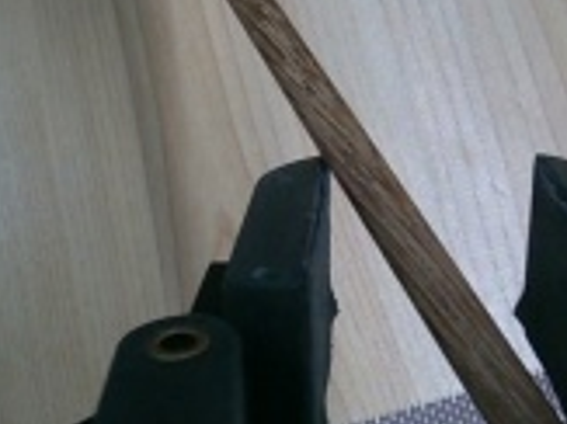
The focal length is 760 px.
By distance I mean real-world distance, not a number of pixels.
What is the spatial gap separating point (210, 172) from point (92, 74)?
0.041m

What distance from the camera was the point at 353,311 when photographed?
7.59 inches

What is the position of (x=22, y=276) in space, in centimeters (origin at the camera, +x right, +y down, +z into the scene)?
(-6.3, 1.6, 19.5)

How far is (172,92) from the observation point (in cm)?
20.5

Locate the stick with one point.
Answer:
(325,126)

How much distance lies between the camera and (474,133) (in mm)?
202

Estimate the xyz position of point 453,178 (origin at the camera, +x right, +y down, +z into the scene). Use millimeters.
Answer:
(46, -9, 200)

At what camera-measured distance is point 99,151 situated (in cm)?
20.1

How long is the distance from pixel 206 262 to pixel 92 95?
0.054 meters

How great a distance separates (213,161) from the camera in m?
0.201

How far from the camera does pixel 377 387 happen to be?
18.9 cm

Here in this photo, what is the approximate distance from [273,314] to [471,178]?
0.135 meters

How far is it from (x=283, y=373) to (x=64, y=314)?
0.127m

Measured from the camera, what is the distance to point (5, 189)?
19.9cm

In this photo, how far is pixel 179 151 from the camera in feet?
0.661
